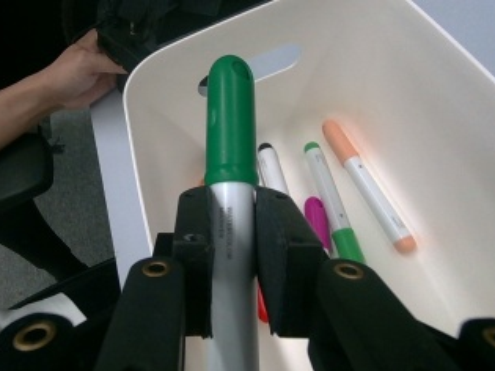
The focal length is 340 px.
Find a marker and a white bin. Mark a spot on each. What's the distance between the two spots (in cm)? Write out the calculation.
Marker: at (398, 231), depth: about 26.3 cm
White bin: at (377, 73), depth: about 25.0 cm
Difference across the image: about 12.1 cm
Depth difference = 26.3 - 25.0 = 1.3 cm
Straight-line distance = sqrt(difference across the image^2 + depth difference^2) = sqrt(12.1^2 + 1.3^2) = 12.2 cm
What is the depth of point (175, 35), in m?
0.337
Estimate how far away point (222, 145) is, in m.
0.109
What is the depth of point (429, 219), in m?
0.257
